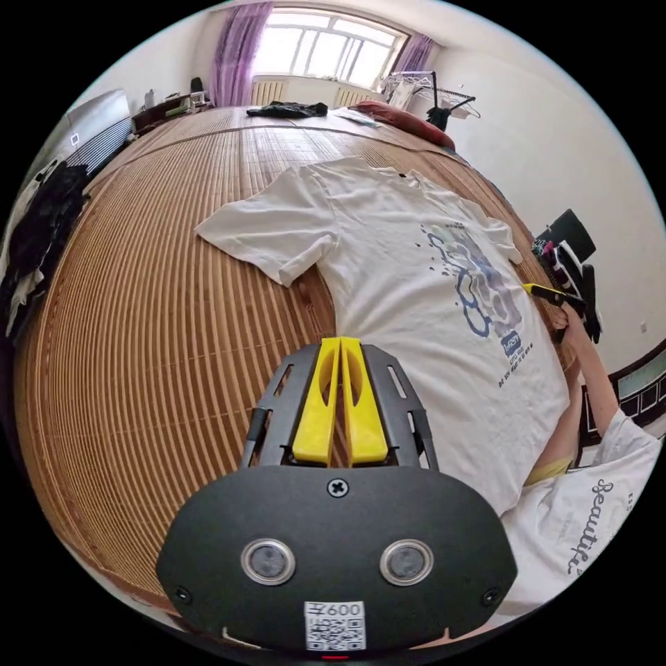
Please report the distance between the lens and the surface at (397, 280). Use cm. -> 25.3cm
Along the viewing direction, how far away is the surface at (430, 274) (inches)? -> 10.9in
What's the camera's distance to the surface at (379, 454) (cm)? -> 6.1cm
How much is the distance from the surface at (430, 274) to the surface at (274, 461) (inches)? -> 12.3in
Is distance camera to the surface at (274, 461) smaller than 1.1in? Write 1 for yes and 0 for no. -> 0
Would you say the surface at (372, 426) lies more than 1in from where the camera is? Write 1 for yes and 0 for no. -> 1
